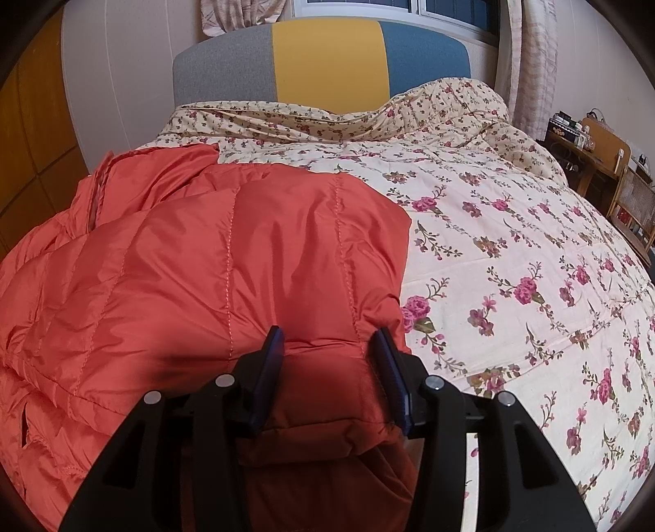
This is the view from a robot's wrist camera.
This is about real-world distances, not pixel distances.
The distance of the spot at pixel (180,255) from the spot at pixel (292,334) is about 2.8 inches.
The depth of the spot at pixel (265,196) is 5.3 inches.
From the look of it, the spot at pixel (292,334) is 4.4 inches from the camera.
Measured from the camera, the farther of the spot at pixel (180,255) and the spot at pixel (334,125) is the spot at pixel (334,125).
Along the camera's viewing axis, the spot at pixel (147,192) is 7.2 inches out.
